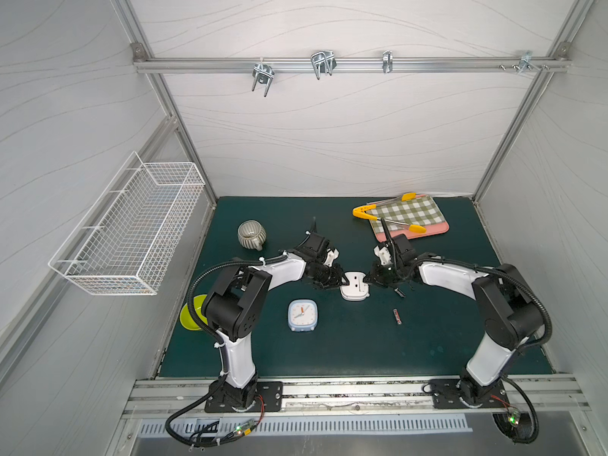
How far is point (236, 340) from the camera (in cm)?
51.2
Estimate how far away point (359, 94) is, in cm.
91.2
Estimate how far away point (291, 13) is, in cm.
74.8
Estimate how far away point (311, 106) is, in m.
0.943
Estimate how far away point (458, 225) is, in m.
1.150
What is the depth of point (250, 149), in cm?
106.3
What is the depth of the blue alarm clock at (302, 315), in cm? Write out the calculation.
Endpoints: (287, 315), (318, 315)
Real size: about 9.6 cm
Size in pixels = 318 - 287 = 31 px
Focal length: about 280 px
Distance from the camera = focal length * real size / size in pixels = 280 * 9.6 / 31 = 86.7 cm
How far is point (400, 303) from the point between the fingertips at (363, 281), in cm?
14.6
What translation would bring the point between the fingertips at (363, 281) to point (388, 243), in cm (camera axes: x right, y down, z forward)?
5.5, -13.8, -14.5
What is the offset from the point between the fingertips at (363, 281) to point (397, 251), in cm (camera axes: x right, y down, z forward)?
7.8, -11.7, -16.2
